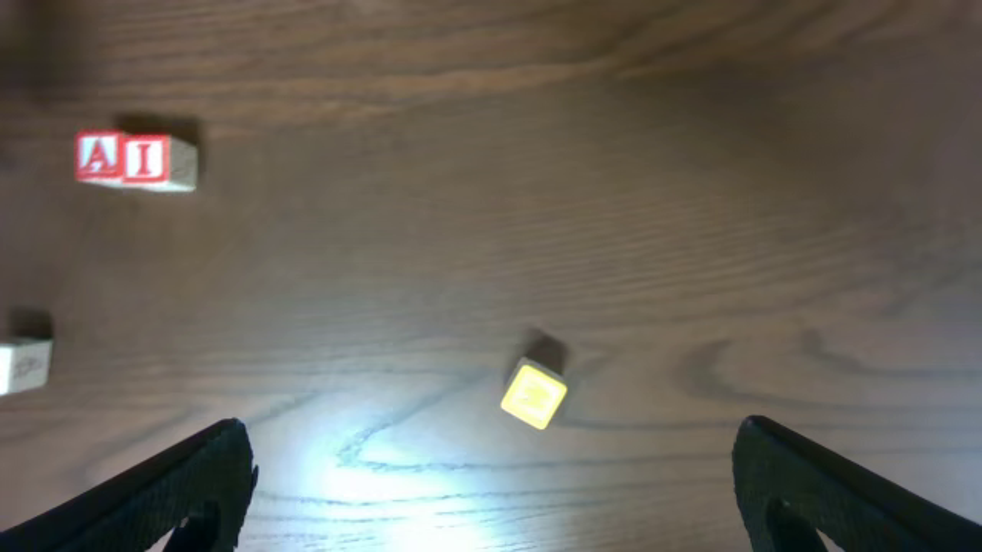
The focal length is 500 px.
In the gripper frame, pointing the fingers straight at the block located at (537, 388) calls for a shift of 3.0 cm right and 11.5 cm down.
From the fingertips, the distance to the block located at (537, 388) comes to 20.9 cm.
